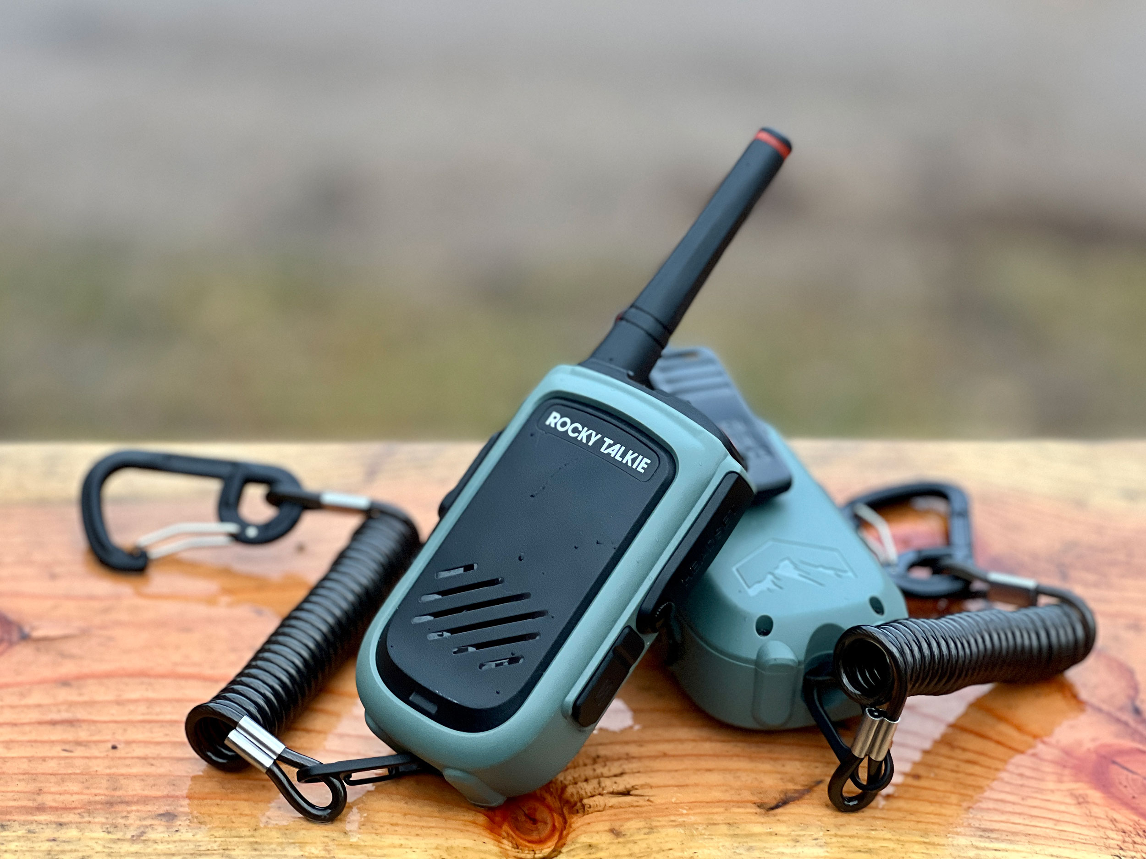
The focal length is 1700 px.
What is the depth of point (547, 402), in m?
0.402
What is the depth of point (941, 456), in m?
0.527
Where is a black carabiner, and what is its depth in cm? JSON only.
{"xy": [195, 468], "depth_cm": 47.1}
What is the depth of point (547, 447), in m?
0.395
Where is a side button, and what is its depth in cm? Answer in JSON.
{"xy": [696, 550], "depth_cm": 38.0}
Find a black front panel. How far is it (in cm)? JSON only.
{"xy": [521, 565], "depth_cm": 38.0}
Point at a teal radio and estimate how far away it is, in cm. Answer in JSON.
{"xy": [564, 546], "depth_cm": 37.9}
